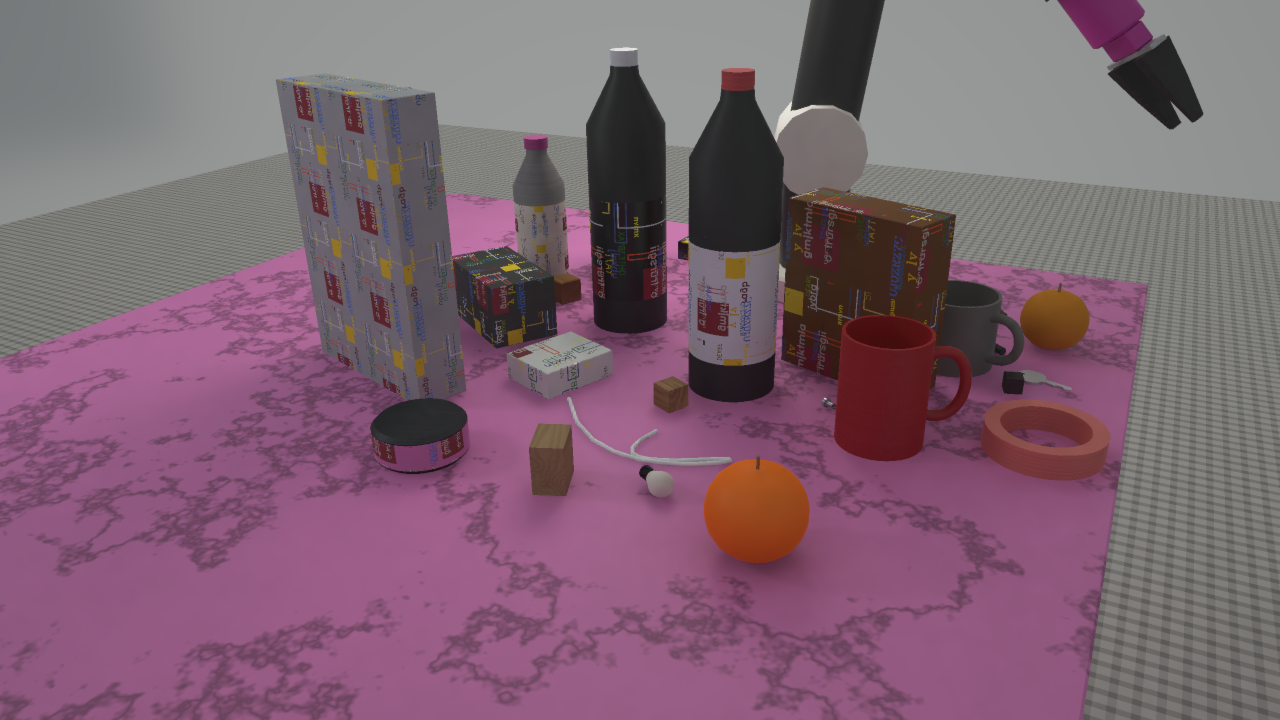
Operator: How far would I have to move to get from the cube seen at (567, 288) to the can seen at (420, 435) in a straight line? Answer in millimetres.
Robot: 412 mm
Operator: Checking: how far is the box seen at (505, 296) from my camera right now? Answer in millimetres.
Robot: 1046 mm
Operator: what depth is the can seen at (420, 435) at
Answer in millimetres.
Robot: 811 mm
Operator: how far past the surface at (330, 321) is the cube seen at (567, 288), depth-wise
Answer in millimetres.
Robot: 157 mm
